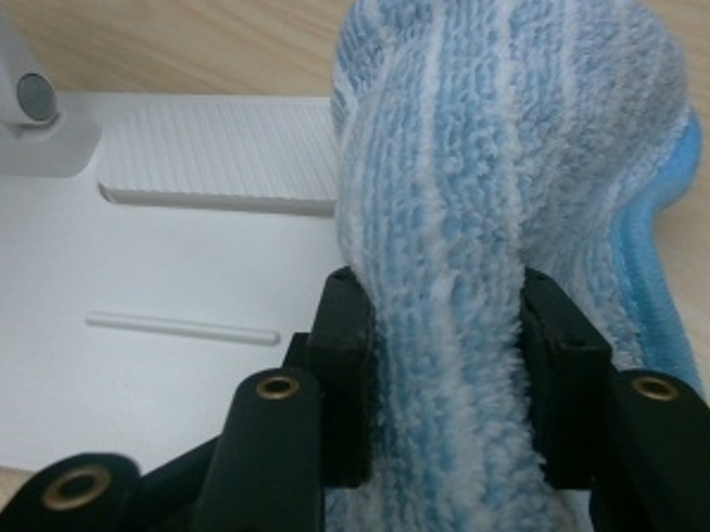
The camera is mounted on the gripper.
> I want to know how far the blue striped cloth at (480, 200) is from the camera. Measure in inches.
3.2
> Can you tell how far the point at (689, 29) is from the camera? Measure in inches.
7.2
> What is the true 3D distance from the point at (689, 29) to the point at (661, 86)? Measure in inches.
4.7
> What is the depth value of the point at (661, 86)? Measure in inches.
3.8
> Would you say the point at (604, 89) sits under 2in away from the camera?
no
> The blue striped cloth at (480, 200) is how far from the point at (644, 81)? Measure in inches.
1.8
